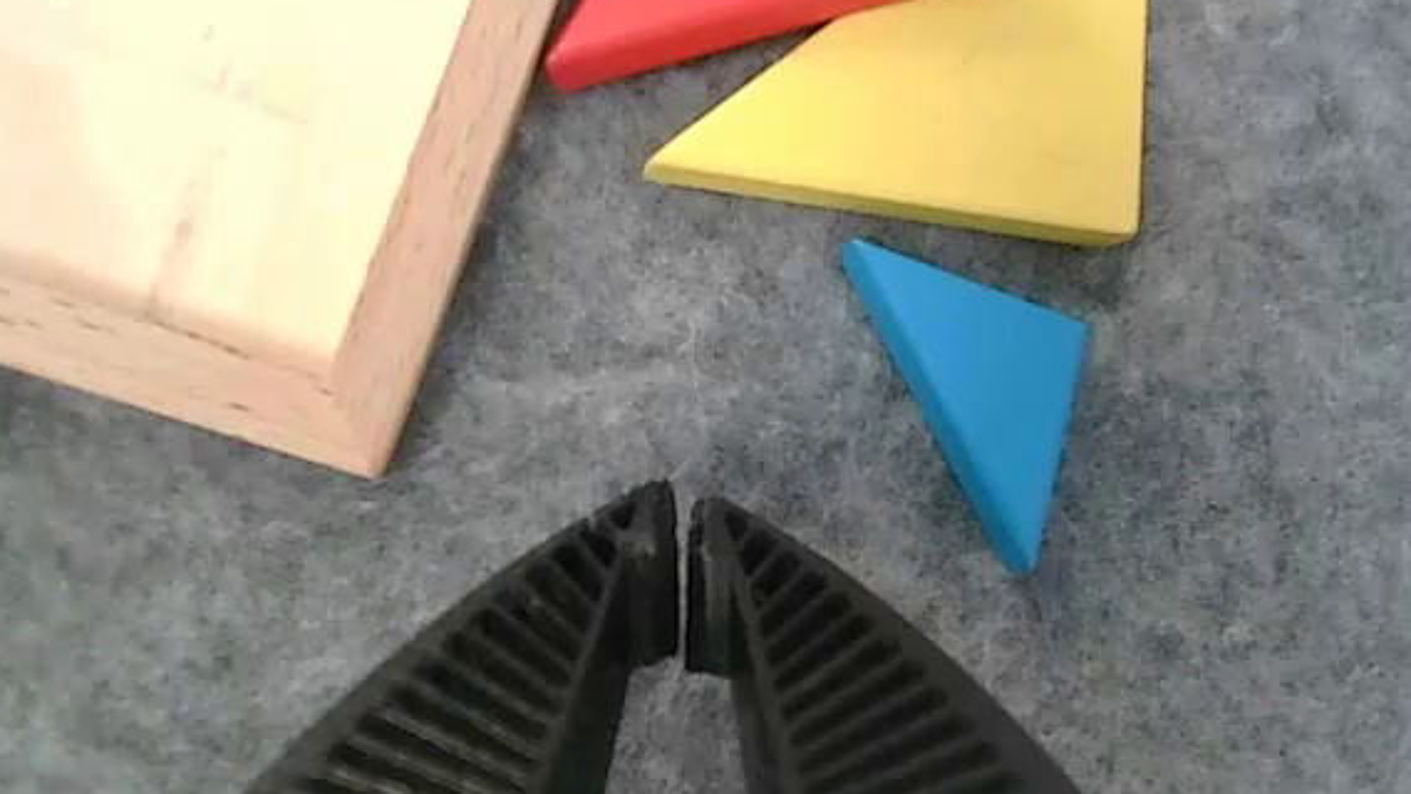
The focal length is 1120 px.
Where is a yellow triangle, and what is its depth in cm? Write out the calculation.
Pixel: (983, 105)
Edge pixels: (910, 0), (1092, 245)
Span in the image = √((1092 − 910)² + (245 − 0)²) = 305 px
Real span ≈ 4.2 cm
Depth = focal length × real span / span in the image = 1120 × 4.2 / 305 = 15.4 cm
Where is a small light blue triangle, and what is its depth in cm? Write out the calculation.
Pixel: (988, 361)
Edge pixels: (925, 414), (1087, 327)
Span in the image = √((1087 − 925)² + (414 − 327)²) = 184 px
Real span ≈ 2.5 cm
Depth = focal length × real span / span in the image = 1120 × 2.5 / 184 = 15.2 cm
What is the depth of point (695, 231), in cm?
14.8
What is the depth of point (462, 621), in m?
0.10
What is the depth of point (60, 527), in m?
0.12
